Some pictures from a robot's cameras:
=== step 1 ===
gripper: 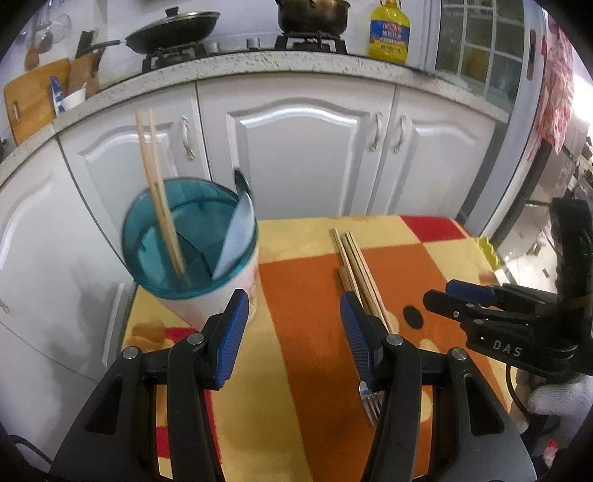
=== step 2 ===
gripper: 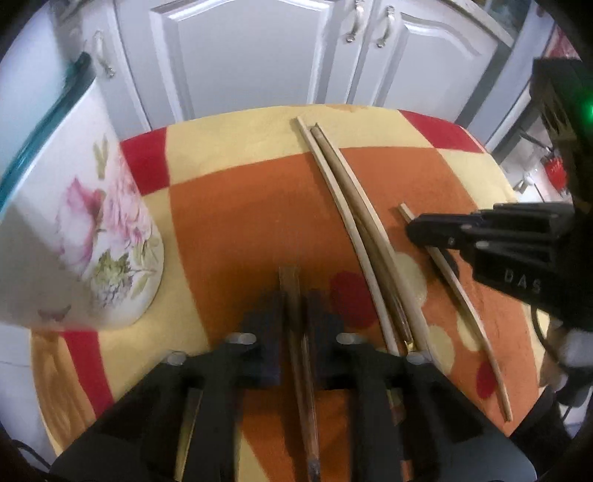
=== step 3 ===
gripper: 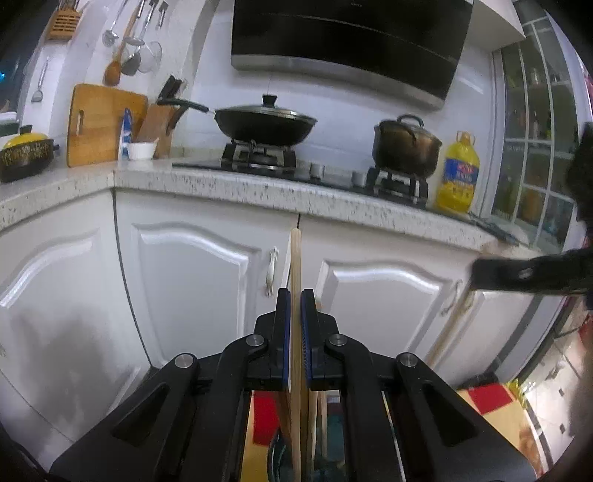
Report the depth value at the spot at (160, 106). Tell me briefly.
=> Maybe 62.5cm.
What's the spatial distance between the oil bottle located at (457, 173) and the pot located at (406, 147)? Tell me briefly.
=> About 40.6cm.
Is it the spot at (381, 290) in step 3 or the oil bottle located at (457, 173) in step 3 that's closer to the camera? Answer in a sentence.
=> The spot at (381, 290) in step 3 is in front.
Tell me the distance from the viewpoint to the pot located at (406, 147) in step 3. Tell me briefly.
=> About 54.4cm.
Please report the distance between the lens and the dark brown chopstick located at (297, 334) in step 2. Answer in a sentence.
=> I'd estimate 11.6cm.
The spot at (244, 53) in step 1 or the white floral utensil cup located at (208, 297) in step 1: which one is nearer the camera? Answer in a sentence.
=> The white floral utensil cup located at (208, 297) in step 1 is closer.
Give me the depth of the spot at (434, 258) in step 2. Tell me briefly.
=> Looks like 14.5cm.
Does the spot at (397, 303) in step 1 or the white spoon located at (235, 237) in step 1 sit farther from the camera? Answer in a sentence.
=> The more distant is the spot at (397, 303) in step 1.
